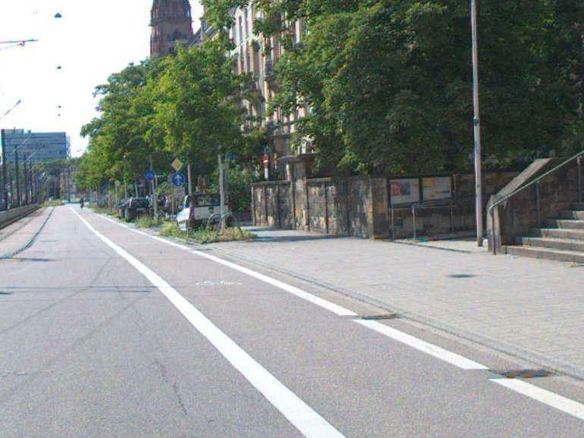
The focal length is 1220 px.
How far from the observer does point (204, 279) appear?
22156 mm

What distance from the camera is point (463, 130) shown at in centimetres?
3274

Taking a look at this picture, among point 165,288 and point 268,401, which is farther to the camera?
point 165,288

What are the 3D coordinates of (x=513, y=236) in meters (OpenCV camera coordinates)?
(4.57, 0.35, 25.34)

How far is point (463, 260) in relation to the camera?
23492mm

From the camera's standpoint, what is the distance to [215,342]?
13149mm

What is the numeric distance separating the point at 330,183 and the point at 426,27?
838 centimetres

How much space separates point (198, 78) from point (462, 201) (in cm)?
1221

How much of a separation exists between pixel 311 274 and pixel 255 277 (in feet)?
3.40

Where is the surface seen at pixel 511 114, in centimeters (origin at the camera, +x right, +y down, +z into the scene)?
(596, -271, 3322)

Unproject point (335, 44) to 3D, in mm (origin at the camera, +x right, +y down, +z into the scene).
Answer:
(1195, -4596, 33726)

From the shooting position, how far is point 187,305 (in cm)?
1741

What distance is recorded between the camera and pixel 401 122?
115 feet

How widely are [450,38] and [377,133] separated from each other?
5.63 metres

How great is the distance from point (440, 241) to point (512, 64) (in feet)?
23.3

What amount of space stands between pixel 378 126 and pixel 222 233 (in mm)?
9438

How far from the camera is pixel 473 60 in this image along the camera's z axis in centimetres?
3365

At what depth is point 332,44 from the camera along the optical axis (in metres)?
33.9

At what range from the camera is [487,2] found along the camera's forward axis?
32.2m
